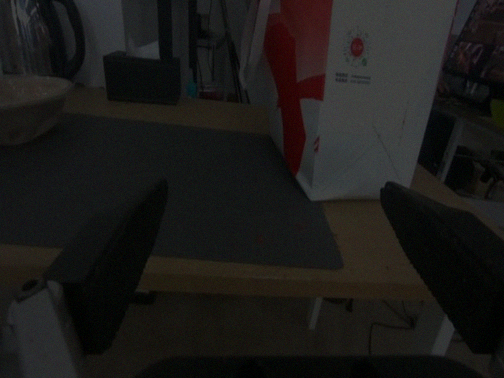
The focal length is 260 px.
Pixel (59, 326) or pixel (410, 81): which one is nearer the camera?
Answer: Pixel (59, 326)
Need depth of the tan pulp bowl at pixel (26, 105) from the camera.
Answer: 43.8 centimeters
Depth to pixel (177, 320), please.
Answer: 120.1 centimeters
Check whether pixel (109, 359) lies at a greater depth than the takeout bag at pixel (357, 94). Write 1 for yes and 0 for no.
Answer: 1
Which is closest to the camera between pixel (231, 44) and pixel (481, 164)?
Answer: Pixel (481, 164)
